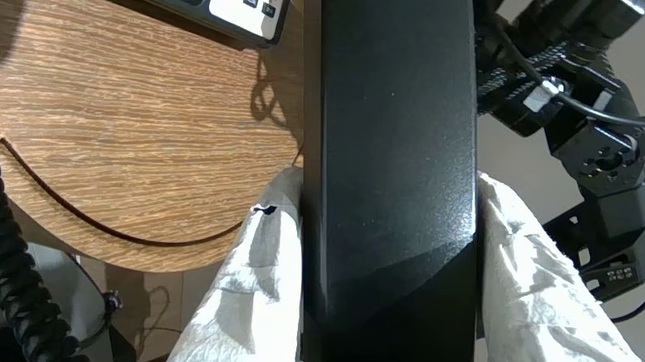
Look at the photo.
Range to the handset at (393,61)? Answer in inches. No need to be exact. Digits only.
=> 4
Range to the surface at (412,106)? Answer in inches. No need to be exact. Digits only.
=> 4
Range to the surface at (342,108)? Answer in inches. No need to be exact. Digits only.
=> 4
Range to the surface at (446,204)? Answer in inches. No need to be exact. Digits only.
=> 4
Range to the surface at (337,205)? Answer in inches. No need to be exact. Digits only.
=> 4
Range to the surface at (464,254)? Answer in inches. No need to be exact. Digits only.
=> 4
